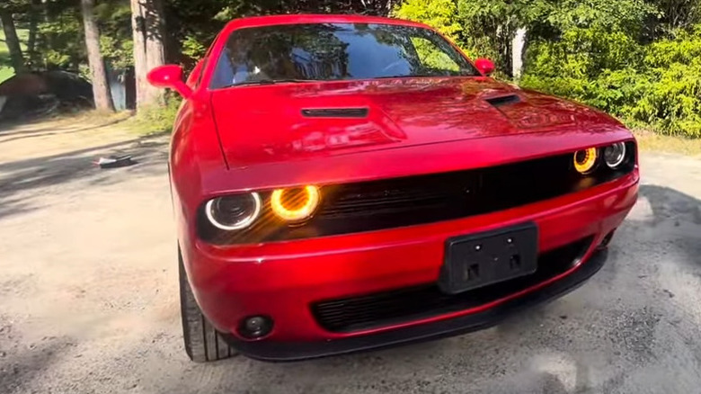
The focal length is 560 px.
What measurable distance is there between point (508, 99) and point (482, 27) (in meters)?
5.88

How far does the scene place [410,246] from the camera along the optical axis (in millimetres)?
1649

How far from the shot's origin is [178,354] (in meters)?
2.28

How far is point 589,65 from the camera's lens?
20.9 ft

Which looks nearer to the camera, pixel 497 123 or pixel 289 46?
pixel 497 123

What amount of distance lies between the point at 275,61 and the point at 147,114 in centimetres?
673

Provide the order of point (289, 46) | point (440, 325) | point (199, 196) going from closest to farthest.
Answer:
point (199, 196), point (440, 325), point (289, 46)

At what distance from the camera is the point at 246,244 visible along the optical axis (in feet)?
5.25

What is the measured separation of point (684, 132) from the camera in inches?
244

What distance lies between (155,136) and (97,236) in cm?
461

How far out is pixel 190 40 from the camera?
35.9ft

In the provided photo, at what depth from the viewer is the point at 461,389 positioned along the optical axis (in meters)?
2.02

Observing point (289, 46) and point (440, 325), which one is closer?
point (440, 325)

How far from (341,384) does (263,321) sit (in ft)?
1.67

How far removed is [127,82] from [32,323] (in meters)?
10.1

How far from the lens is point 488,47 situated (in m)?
7.93

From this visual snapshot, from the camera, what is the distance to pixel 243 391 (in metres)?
2.04

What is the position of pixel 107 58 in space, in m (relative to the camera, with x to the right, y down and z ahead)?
(-4.94, -2.80, 11.41)

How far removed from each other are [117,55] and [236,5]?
2687 millimetres

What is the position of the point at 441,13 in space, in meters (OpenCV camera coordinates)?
(1.20, -2.41, 7.38)

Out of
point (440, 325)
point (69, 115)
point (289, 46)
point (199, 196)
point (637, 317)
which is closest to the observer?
point (199, 196)

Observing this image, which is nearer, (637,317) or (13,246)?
(637,317)

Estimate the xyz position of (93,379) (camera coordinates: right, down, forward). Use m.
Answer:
(-0.97, 0.69, 2.12)
